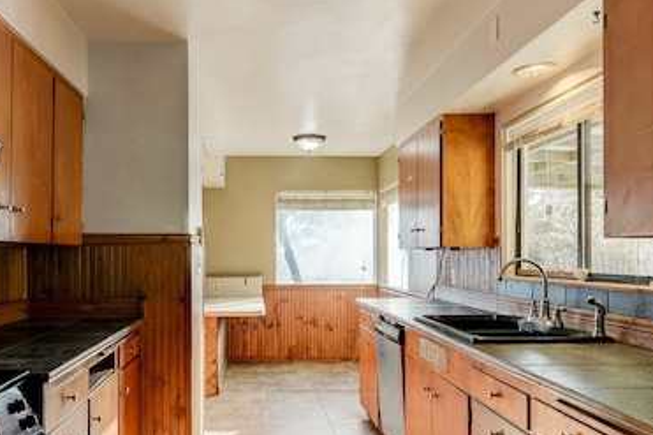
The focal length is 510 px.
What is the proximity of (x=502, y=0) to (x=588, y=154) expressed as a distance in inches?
34.3

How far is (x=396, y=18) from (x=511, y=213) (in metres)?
1.38

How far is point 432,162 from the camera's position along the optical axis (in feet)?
11.5

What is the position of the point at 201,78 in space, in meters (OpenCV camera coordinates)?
(-0.87, -0.96, 3.45)

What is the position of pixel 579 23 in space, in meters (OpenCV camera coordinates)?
(0.93, -0.72, 2.09)

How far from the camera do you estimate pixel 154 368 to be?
9.12 feet

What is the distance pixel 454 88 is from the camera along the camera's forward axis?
3.06 meters

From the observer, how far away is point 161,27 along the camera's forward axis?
2.66 metres

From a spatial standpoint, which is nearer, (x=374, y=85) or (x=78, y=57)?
(x=78, y=57)

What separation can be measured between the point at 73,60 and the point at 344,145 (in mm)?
3700

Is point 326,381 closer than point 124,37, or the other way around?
point 124,37

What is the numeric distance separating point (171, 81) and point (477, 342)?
2096mm

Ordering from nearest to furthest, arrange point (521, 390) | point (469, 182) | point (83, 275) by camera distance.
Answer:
point (521, 390) → point (83, 275) → point (469, 182)

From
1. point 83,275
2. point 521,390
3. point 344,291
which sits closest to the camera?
point 521,390

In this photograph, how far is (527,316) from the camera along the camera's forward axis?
283 cm

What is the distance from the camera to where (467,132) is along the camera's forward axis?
3.37 meters

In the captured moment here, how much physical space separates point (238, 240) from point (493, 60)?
14.2 feet

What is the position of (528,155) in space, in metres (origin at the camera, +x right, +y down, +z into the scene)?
(1.15, -0.36, 3.19)

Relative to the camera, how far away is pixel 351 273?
6554 millimetres

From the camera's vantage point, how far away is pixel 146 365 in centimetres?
278

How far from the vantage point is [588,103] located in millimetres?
2582

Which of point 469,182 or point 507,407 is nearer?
point 507,407

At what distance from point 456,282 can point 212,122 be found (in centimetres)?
246
